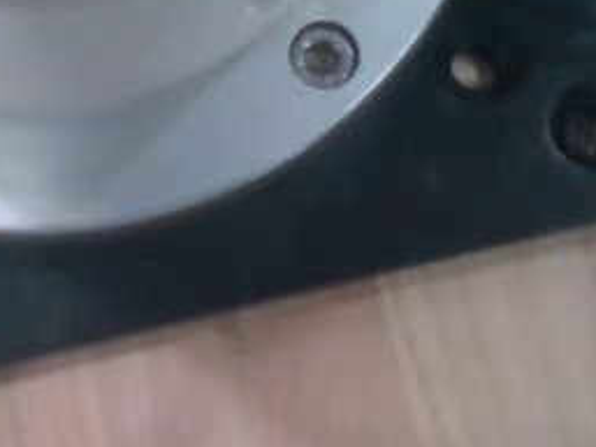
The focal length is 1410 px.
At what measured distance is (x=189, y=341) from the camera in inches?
7.39

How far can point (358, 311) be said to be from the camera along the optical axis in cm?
19.0

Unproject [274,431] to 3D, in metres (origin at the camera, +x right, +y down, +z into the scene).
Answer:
(-0.003, 0.028, 0.186)

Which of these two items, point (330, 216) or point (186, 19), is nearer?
point (186, 19)

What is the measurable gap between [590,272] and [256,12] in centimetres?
8.2

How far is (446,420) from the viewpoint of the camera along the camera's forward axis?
7.43 inches

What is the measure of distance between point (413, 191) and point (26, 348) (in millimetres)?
55

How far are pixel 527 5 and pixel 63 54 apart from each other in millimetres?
88

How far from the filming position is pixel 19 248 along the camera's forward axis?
170 mm

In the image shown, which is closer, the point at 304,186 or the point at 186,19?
the point at 186,19

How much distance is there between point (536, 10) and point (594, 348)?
1.83 inches

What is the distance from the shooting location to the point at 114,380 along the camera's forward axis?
186mm

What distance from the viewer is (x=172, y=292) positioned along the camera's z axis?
171 millimetres

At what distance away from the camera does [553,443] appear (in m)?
0.189

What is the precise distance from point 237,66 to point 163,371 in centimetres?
5.7

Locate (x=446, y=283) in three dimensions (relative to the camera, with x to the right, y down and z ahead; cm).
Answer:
(2.0, 0.8, 19.2)

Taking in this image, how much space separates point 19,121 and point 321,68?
4.0cm

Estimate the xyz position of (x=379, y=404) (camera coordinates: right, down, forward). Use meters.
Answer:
(0.011, 0.024, 0.188)

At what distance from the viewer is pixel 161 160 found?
0.163 meters

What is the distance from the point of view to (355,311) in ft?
0.624
